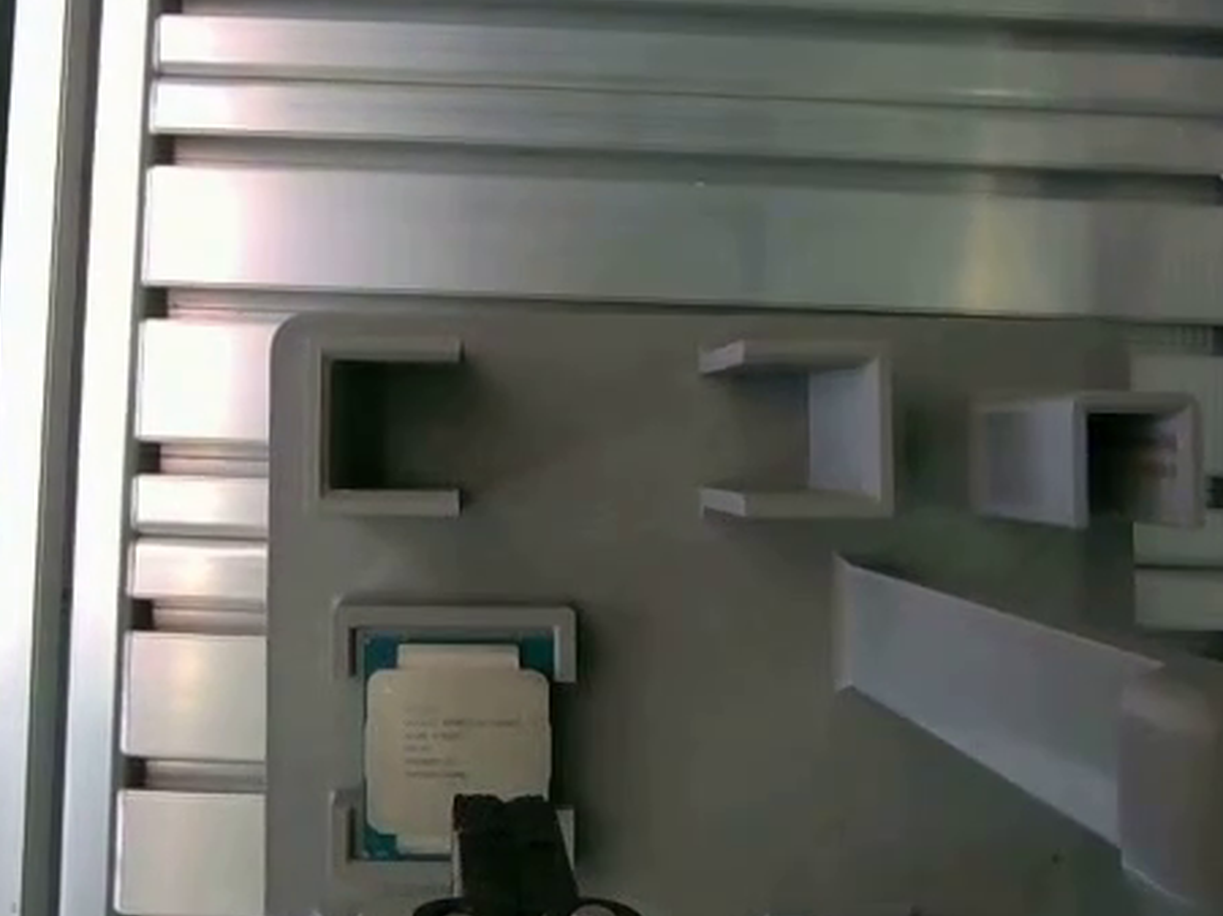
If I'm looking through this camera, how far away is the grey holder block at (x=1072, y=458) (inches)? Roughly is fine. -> 9 in.
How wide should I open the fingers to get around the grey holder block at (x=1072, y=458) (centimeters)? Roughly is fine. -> 3 cm.
